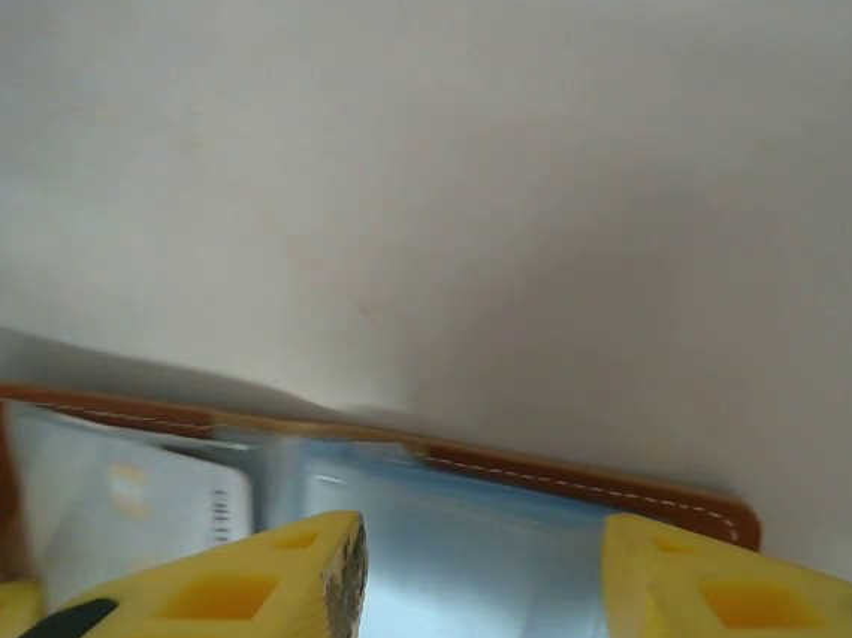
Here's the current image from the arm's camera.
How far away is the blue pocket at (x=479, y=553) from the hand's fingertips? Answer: 1.5cm
